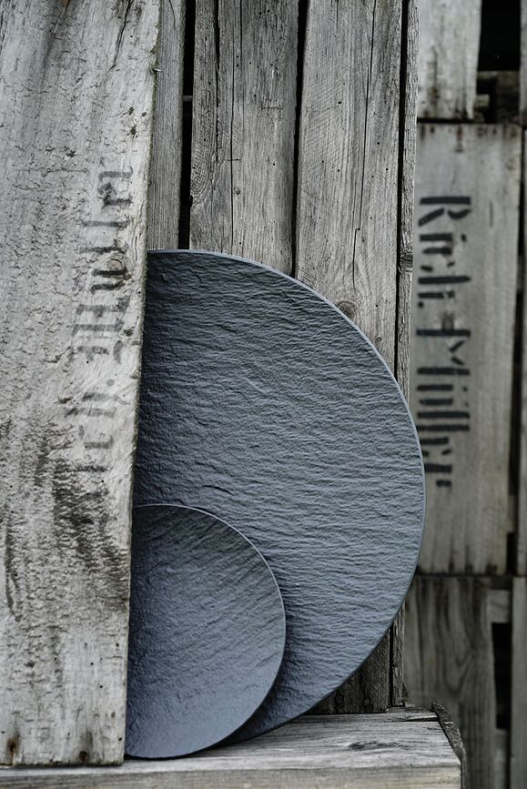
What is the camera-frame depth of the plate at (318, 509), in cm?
77.7
